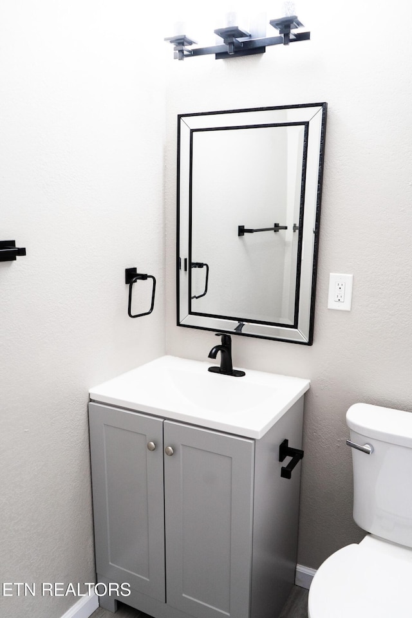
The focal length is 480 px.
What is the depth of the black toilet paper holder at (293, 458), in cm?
160.8
